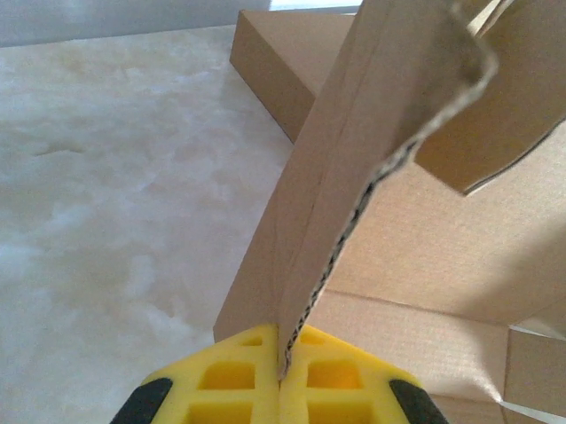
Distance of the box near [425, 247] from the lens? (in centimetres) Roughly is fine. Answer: Depth: 16 centimetres.
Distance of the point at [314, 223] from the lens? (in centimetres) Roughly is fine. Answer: Depth: 7 centimetres.
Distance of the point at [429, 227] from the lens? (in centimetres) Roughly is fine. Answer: Depth: 15 centimetres.
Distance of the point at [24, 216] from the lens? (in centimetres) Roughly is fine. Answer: Depth: 19 centimetres.
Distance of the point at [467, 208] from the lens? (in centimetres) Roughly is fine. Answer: Depth: 14 centimetres.
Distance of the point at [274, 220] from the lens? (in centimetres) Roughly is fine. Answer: Depth: 10 centimetres.
